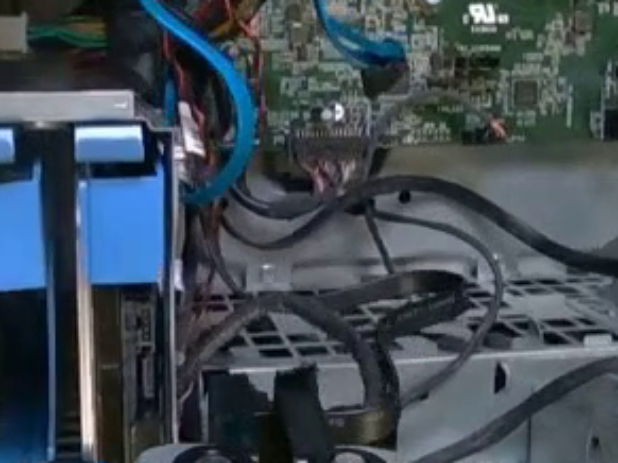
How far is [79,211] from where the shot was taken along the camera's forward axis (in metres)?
0.200

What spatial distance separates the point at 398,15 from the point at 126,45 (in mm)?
128

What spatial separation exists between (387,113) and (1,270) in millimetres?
200

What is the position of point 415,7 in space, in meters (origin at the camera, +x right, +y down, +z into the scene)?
(0.044, -0.093, 0.351)

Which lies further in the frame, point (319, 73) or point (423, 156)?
point (423, 156)

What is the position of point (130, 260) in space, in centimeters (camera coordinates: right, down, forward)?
(-4.4, 0.7, 20.5)

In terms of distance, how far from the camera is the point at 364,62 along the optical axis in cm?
35.0

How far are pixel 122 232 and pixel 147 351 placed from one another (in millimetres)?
34

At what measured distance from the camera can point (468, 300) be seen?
361 millimetres

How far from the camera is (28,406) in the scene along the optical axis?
0.960 feet

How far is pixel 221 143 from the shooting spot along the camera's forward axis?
0.289 m

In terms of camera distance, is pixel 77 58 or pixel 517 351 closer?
pixel 77 58

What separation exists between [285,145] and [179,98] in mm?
75

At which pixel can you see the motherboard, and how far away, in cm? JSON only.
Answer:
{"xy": [531, 32], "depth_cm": 37.0}

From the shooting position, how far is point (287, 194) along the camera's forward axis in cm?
35.7

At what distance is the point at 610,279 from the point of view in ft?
1.277

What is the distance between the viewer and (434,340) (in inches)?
12.44

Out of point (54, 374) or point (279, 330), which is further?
point (279, 330)
